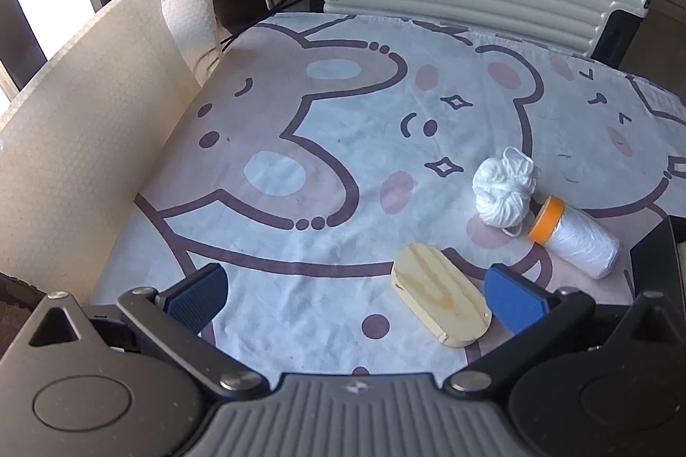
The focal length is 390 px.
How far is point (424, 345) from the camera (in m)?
0.277
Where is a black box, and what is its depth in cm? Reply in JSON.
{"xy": [650, 251], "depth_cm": 28.3}
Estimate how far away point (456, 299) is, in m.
0.276
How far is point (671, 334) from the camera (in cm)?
6.5
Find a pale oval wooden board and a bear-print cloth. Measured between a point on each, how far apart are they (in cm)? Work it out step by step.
Pale oval wooden board: at (428, 282), depth ≈ 28.5 cm
Bear-print cloth: at (335, 140), depth ≈ 39.5 cm
Gap in the image plane ≈ 13.9 cm
Depth gap = 39.5 − 28.5 = 11.0 cm
Distance = √(gap in the image plane² + depth gap²) = √(13.9² + 11.0²) = 17.7 cm
